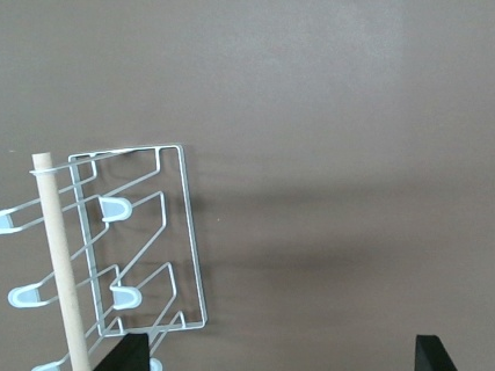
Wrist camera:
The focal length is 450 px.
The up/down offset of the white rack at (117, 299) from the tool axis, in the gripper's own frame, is 6.9 centimeters down.
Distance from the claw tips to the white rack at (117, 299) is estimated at 28.2 centimeters.
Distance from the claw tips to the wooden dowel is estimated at 29.6 centimeters.
